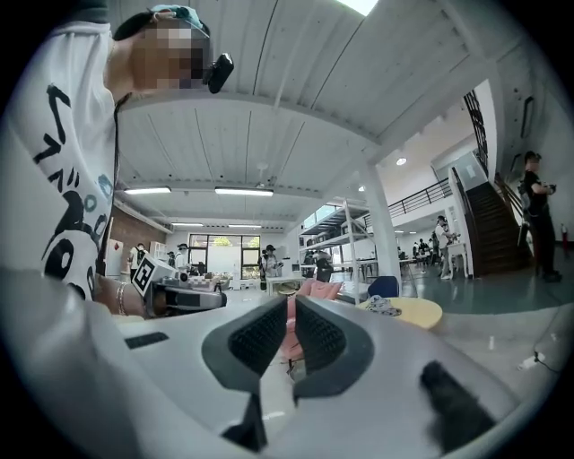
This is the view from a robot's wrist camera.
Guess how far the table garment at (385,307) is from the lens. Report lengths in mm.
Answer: 673 millimeters
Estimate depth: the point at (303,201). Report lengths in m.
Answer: 4.102 meters
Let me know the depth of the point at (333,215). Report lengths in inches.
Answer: 89.1 inches
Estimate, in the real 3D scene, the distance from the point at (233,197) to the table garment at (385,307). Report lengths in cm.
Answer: 385.1 centimeters
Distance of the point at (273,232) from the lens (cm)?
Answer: 573.3 centimeters
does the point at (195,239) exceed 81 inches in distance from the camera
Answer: yes
